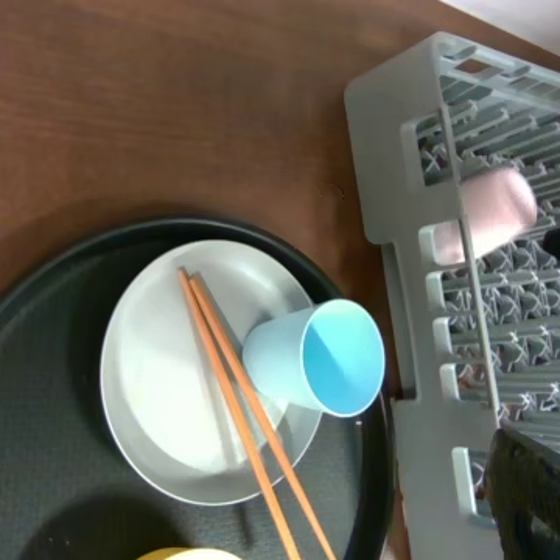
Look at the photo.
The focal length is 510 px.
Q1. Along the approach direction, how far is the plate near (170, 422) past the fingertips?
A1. Approx. 20.3 cm

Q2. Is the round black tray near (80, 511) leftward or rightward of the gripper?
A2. Left

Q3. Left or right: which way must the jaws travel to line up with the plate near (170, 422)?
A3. Left

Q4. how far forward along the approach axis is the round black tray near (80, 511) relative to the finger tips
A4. Approx. 15.0 cm

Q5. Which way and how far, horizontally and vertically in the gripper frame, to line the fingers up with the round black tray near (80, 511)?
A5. 10.4 cm left and 19.8 cm down

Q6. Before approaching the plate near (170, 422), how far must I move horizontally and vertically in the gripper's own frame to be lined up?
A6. 5.2 cm left and 17.2 cm down

